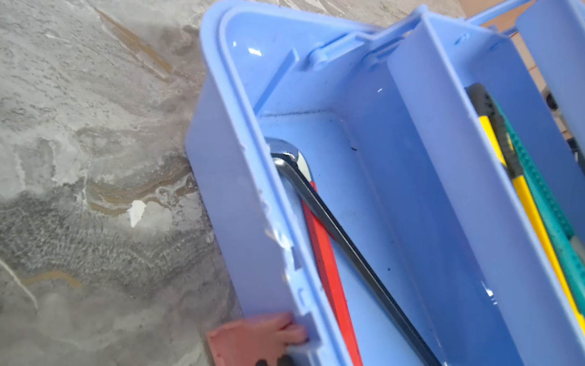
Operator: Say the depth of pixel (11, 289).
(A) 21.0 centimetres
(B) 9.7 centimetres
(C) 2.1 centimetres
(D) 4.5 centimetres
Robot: B
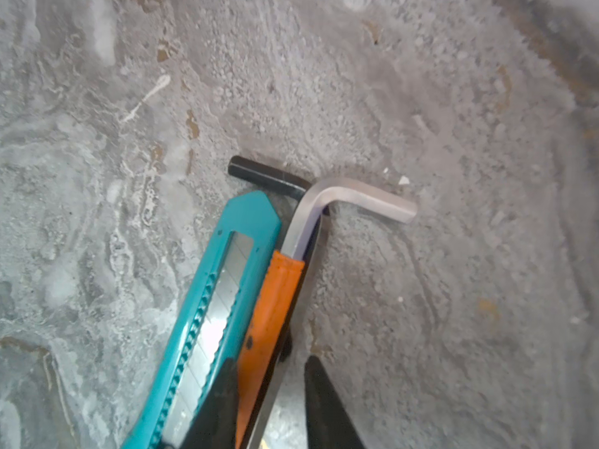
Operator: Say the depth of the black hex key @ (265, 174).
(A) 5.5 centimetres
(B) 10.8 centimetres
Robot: B
